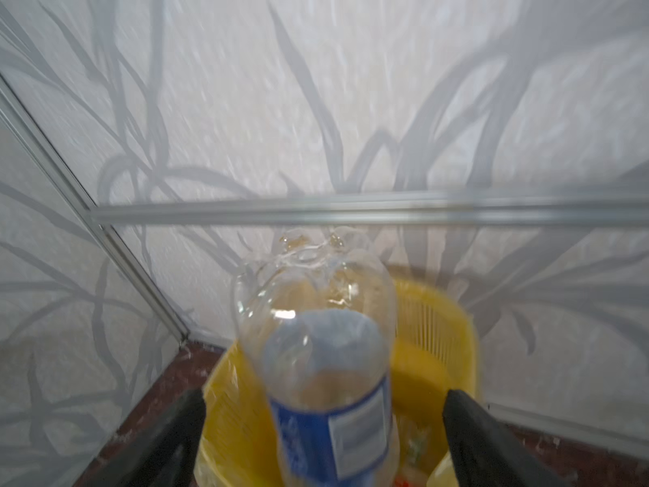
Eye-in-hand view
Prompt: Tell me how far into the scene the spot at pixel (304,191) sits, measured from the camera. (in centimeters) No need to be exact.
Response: Around 39 cm

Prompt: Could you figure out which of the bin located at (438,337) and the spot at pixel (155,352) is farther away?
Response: The spot at pixel (155,352)

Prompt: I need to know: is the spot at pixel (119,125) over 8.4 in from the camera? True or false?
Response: True

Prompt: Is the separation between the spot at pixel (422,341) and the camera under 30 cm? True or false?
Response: False

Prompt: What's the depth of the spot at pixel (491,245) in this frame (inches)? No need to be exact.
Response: Around 13 in

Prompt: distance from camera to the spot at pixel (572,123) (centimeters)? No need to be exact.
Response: Around 24 cm

